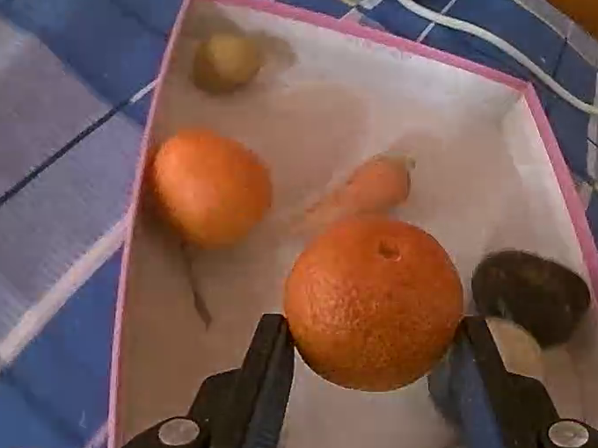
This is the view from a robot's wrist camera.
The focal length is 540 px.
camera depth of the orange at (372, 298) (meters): 0.104
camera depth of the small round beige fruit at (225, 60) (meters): 0.210
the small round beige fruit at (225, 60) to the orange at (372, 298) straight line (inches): 5.6
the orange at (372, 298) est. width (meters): 0.038
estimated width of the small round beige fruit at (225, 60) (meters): 0.029
